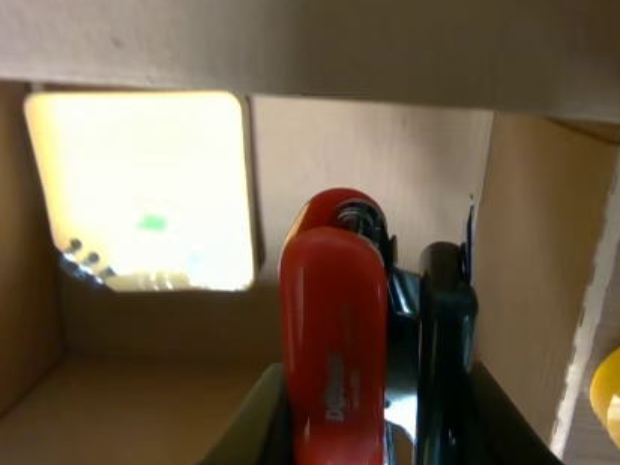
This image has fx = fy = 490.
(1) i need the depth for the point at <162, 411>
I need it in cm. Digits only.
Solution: 21.1
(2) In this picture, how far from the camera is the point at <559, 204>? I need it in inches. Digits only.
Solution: 4.8
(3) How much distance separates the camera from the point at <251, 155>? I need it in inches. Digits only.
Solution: 7.7
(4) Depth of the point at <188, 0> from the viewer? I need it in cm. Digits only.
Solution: 9.0
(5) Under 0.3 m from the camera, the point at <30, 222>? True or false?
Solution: True.
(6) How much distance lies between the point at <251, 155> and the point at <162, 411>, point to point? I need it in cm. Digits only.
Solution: 11.2
